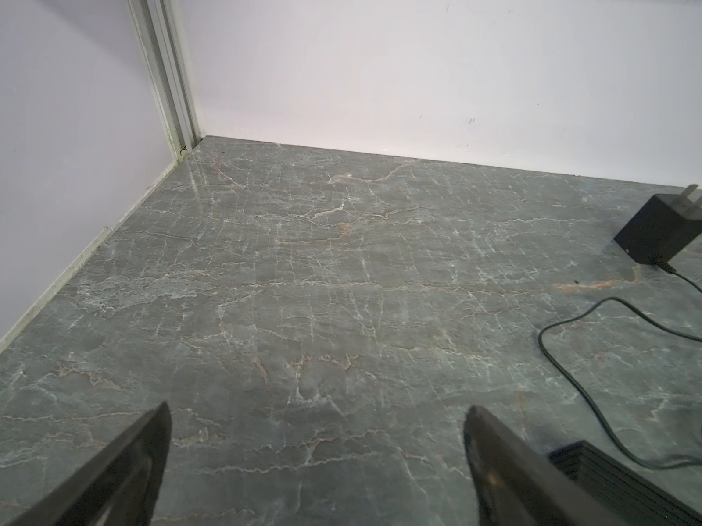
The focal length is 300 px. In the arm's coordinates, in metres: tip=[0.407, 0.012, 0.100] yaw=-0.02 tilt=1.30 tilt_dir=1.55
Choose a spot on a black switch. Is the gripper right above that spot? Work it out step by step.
Black switch: pixel (612, 482)
Where the gripper would land: (303, 497)
Offset right in the picture ≈ 0.145 m
Offset up in the picture ≈ 0.000 m
Picture right, in the arm's axes = (cos(yaw), sin(yaw)) = (cos(-0.02), sin(-0.02)) = (1.000, -0.020)
Picture up, in the arm's axes = (-sin(yaw), cos(yaw)) = (0.020, 1.000)
Move = offset right · picture right + offset up · picture up = 0.145 · (1.000, -0.020) + 0.000 · (0.020, 1.000) = (0.145, -0.003) m
Target = tip + move = (0.407, 0.012) + (0.145, -0.003) = (0.552, 0.009) m
Length of the move = √(0.145² + (-0.003)²) = 0.145 m
Lined up (within 0.02 m)? 0.145 ≥ 0.02, so no
